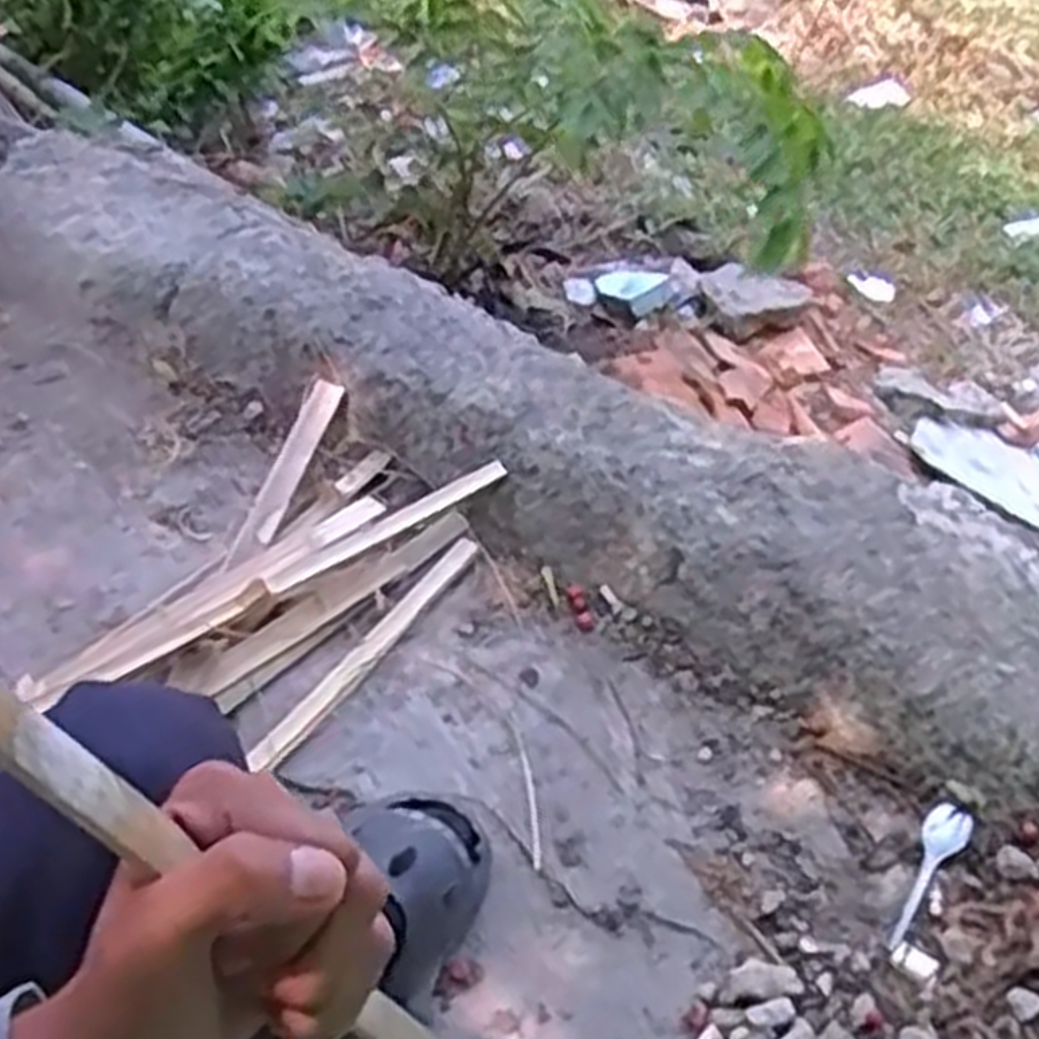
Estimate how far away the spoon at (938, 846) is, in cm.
106.2
